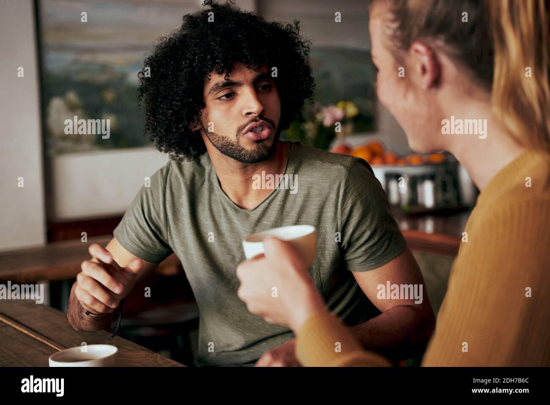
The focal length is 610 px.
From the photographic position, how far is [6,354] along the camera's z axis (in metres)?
1.18

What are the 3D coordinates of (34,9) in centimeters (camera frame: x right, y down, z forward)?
(-140, -112, 357)

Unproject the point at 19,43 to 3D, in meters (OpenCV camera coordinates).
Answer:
(-1.46, -0.91, 3.50)

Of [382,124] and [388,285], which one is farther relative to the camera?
[382,124]

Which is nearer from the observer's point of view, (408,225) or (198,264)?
(198,264)

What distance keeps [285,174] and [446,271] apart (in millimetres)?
1304

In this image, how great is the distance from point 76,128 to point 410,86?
3.48 metres

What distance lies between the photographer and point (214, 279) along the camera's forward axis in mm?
1413

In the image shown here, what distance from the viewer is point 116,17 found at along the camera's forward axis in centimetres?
394

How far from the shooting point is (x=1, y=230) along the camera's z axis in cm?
357

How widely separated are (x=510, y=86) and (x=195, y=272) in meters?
0.91

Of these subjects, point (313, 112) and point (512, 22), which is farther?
point (313, 112)

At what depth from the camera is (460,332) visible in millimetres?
705

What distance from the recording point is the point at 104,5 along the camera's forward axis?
3.87 metres

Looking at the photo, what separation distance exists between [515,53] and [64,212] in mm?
3535

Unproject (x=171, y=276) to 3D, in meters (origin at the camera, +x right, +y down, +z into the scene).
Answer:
(-0.49, 0.35, 2.93)

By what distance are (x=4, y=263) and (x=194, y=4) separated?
2.56 metres

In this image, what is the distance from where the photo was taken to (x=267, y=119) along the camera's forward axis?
4.57ft

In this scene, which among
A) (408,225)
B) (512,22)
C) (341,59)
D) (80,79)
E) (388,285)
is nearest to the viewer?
(512,22)

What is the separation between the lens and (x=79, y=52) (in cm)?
379

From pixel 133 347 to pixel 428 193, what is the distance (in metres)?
2.00

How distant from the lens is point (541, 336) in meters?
0.69

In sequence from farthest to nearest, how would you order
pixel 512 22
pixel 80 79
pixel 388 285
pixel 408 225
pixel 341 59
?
pixel 341 59 > pixel 80 79 > pixel 408 225 > pixel 388 285 > pixel 512 22
